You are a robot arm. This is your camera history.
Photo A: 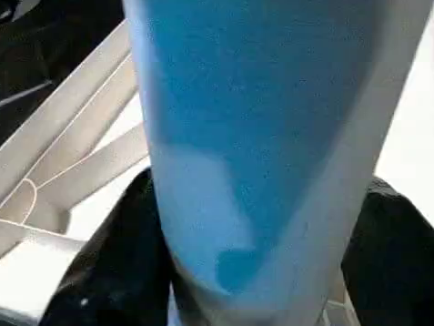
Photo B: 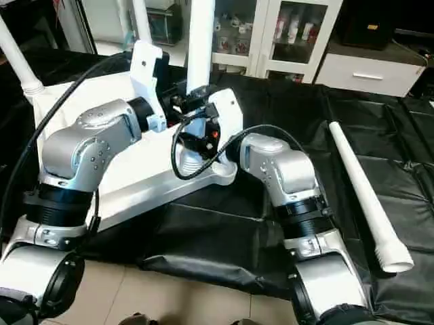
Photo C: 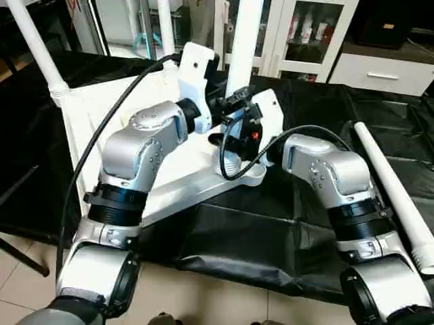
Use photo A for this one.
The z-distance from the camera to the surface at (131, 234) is 6.8 cm.
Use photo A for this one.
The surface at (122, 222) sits 7.1 cm from the camera.
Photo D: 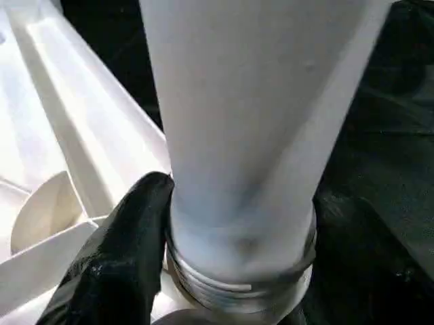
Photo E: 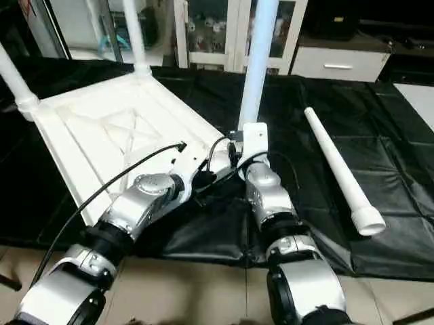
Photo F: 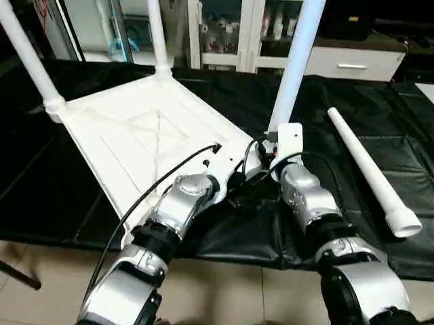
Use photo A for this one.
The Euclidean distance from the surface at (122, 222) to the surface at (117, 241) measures 0.5 cm.
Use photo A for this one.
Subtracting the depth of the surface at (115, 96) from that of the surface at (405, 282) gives -26.7 cm.
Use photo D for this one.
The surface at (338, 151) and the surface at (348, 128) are 2.8 cm apart.
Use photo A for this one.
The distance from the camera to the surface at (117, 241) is 6.6 cm.
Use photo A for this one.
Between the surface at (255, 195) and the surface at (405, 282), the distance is 3.5 cm.
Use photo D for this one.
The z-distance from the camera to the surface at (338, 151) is 16.9 cm.
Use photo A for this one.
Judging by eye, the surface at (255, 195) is 5.5 cm from the camera.
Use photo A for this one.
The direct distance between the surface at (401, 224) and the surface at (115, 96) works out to 30.2 cm.
